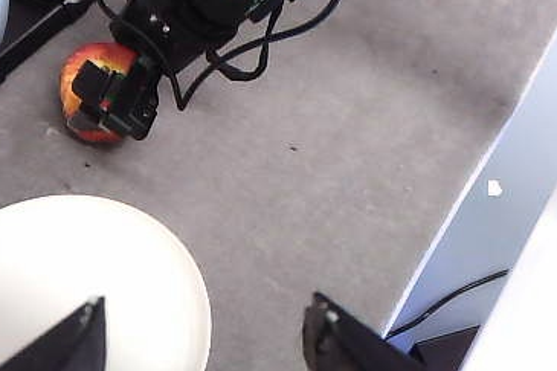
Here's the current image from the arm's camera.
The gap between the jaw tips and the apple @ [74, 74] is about 42.7 cm.
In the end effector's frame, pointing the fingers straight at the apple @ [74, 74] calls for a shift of 10.1 cm to the left and 3.8 cm down.
